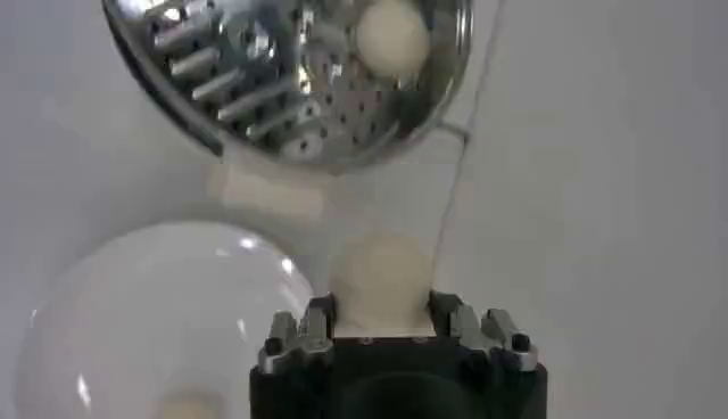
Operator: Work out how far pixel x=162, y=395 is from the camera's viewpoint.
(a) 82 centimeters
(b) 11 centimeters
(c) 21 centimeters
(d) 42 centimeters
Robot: (d) 42 centimeters
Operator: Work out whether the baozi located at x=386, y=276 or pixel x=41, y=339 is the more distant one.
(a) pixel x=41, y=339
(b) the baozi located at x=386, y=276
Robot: (a) pixel x=41, y=339
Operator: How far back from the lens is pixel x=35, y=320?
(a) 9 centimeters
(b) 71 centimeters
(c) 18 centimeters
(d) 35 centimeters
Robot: (d) 35 centimeters
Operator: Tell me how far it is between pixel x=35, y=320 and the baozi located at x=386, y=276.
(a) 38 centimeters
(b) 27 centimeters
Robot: (a) 38 centimeters
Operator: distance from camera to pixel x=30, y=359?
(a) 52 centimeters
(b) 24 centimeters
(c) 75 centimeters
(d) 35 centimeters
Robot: (d) 35 centimeters
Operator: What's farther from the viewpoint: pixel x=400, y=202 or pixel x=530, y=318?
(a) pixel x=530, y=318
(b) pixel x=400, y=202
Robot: (a) pixel x=530, y=318
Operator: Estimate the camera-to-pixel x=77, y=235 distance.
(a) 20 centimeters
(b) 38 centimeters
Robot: (b) 38 centimeters
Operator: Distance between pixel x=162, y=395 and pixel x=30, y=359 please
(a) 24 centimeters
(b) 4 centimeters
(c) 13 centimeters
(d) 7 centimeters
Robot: (c) 13 centimeters
